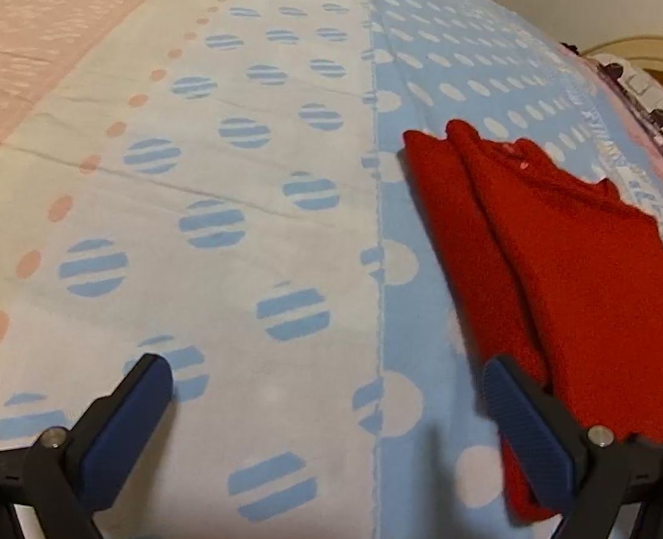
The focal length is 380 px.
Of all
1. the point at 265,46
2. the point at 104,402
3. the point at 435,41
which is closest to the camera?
the point at 104,402

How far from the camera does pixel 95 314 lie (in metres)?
0.121

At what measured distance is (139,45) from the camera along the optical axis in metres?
0.214

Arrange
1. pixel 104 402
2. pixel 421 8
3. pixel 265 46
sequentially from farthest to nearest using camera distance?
1. pixel 421 8
2. pixel 265 46
3. pixel 104 402

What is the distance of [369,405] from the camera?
142 millimetres

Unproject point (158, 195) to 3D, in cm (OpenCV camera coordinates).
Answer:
(-8.1, -3.4, 16.0)

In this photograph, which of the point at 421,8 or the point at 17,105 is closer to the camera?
the point at 17,105

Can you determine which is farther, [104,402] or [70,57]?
[70,57]

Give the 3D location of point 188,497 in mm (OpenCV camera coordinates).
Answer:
(-46, 76, 100)

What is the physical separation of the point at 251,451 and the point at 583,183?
37.2 cm

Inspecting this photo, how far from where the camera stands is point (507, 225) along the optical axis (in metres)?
0.186

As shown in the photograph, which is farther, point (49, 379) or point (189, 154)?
point (189, 154)

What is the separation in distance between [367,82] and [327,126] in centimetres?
8.1

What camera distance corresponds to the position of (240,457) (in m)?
0.115

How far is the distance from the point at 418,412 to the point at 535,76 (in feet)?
1.940

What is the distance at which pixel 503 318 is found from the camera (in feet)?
0.521

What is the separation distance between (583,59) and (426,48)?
3.952ft

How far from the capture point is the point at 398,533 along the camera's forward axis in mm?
114

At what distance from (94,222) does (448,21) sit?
603 millimetres

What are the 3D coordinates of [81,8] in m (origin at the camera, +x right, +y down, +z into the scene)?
(-0.224, -0.230, 0.217)

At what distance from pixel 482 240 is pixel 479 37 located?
52.0 centimetres

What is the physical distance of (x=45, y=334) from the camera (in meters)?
0.108

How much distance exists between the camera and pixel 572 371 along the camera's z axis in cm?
15.7
